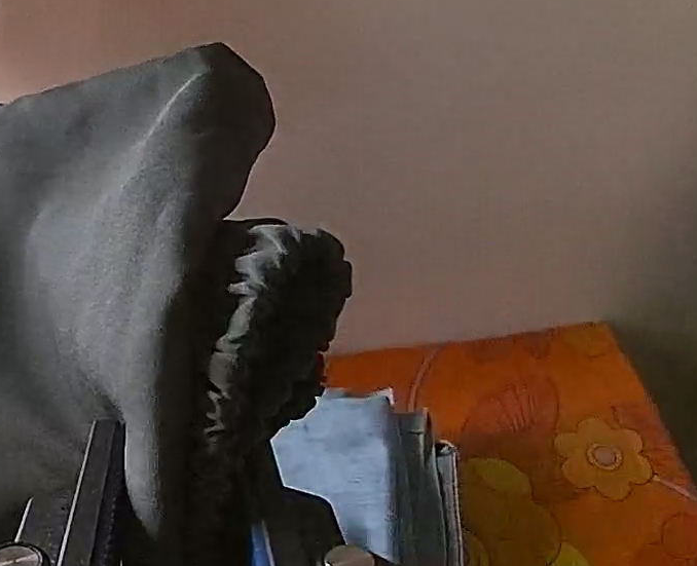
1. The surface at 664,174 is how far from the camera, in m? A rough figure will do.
approx. 0.42 m
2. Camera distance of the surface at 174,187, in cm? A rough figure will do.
approx. 12 cm
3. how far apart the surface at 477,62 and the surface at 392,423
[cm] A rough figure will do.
approx. 23 cm
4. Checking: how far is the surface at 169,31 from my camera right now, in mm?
approx. 332 mm
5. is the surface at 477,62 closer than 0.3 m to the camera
no
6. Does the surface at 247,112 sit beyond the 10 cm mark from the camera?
yes
